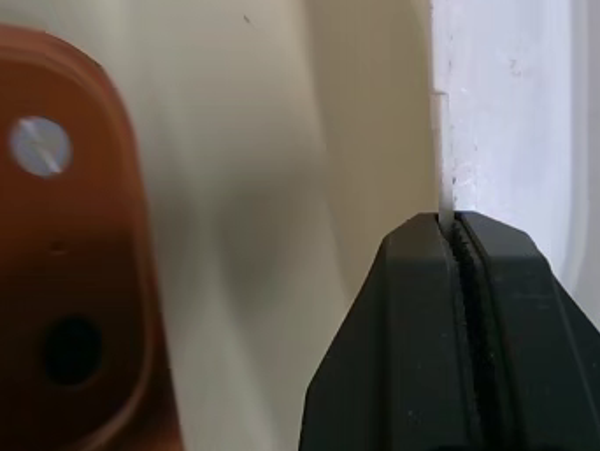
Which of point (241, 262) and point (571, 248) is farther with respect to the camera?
point (571, 248)

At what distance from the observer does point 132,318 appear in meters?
0.088

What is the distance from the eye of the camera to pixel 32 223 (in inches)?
3.12

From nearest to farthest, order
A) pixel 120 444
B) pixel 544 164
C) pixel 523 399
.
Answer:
pixel 523 399, pixel 120 444, pixel 544 164

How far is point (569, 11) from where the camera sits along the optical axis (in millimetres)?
168

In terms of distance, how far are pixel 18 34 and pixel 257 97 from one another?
40 millimetres

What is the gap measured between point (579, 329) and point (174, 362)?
0.053 m

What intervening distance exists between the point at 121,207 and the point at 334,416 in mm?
37

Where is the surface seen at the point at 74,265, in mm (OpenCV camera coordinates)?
(-25, 4, 83)

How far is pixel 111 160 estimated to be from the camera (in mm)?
86

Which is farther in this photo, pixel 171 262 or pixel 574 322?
pixel 171 262

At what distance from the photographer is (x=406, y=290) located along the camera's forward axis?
76mm

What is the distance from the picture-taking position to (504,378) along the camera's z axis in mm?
63

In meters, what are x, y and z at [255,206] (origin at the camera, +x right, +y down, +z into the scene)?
(-0.007, -0.003, 0.109)

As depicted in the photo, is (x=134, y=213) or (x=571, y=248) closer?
(x=134, y=213)

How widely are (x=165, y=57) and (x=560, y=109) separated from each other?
0.108 metres

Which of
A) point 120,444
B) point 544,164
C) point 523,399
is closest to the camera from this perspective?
point 523,399

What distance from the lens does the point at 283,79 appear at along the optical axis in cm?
11.6

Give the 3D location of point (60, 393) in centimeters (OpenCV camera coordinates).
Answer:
(-2.6, 1.9, 8.2)

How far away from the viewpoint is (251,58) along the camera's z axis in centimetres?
11.1

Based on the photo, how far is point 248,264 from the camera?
4.21 inches

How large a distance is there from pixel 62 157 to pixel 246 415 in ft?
0.151
